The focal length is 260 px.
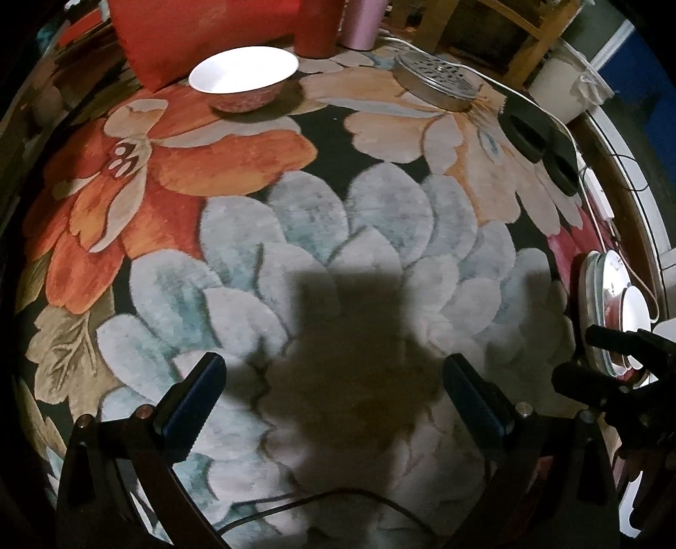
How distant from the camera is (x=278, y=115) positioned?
0.758ft

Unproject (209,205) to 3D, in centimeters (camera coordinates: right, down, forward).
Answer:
(-10.5, -6.3, 19.1)

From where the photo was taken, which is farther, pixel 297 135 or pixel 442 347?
pixel 297 135

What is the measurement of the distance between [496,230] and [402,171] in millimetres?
122

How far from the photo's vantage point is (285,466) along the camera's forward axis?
0.149m

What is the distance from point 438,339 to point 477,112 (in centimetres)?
37.6

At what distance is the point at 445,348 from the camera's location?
196 mm

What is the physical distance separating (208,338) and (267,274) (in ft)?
0.208

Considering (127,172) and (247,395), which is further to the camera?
(127,172)

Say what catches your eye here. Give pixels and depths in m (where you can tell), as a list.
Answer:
- red cushion [203,30]
- flowered cloth [338,220]: 0.208 m

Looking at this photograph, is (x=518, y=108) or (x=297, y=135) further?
(x=518, y=108)

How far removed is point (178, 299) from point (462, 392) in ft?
0.616

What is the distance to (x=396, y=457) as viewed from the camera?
0.538 ft

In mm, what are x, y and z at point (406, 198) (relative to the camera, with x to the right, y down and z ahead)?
(65, -77, 228)

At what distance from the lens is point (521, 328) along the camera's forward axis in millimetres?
216

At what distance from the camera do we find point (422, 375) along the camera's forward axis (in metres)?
0.186

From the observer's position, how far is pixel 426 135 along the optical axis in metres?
0.263

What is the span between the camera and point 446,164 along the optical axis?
25.4cm
